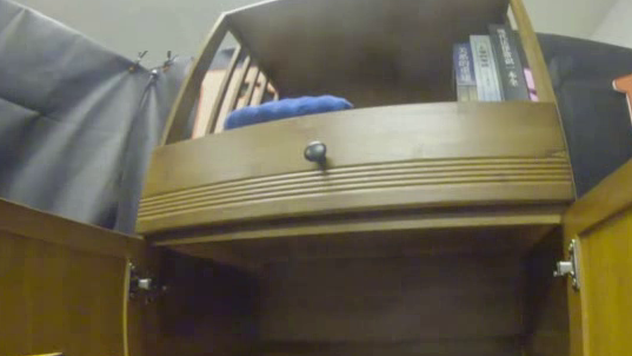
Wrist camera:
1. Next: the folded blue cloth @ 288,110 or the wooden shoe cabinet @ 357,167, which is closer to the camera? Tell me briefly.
Going with the wooden shoe cabinet.
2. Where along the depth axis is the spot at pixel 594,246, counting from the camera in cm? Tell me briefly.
Maybe 26.0 cm.
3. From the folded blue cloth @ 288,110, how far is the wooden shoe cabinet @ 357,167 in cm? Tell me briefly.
Around 16.1 cm, point to point.
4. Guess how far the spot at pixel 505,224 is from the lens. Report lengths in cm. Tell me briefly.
Somewhere near 35.5 cm.
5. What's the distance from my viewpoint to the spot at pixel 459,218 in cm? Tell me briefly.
Approximately 37.1 cm.
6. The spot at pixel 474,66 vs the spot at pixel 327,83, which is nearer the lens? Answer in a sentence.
The spot at pixel 474,66 sits closer.
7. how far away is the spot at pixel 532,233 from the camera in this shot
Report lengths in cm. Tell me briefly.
Approximately 39.6 cm.
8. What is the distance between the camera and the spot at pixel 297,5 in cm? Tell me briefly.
Maybe 76.1 cm.
